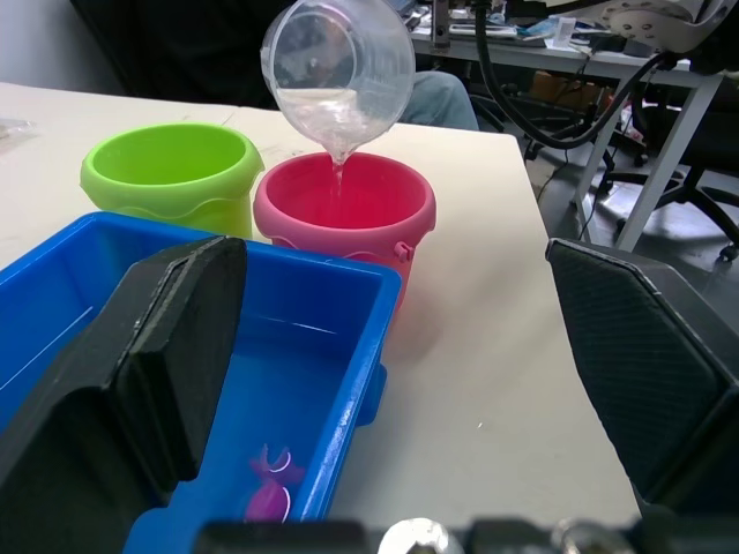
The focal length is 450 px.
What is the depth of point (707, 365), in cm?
5.7
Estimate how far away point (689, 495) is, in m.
0.062
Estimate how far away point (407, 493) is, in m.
0.219
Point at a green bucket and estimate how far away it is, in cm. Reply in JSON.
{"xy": [163, 167], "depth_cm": 34.3}
